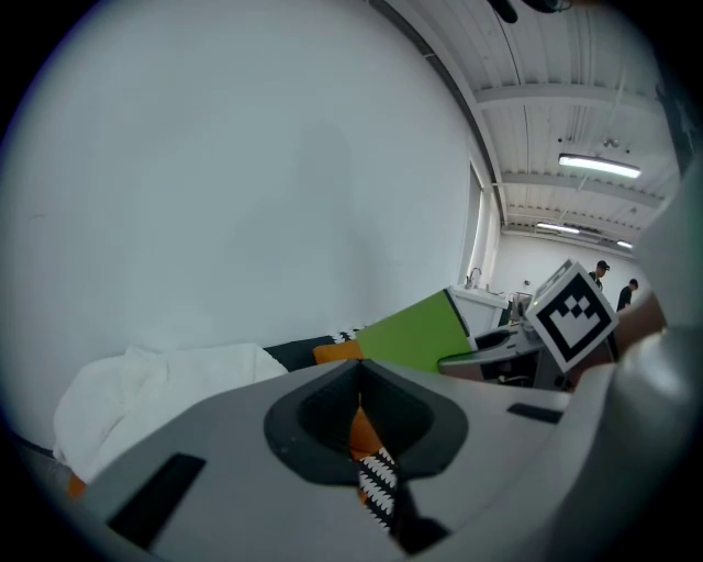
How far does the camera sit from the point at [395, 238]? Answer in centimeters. It's 73.7 centimeters away.
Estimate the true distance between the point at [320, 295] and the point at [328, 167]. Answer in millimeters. Somewhere around 420 millimeters.
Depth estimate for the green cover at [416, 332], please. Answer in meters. Looks like 0.198 meters.
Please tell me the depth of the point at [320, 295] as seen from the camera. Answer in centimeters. Depth: 54.5 centimeters.
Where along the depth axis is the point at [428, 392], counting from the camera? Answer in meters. 0.063 meters or so.
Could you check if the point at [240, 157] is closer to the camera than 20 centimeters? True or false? false
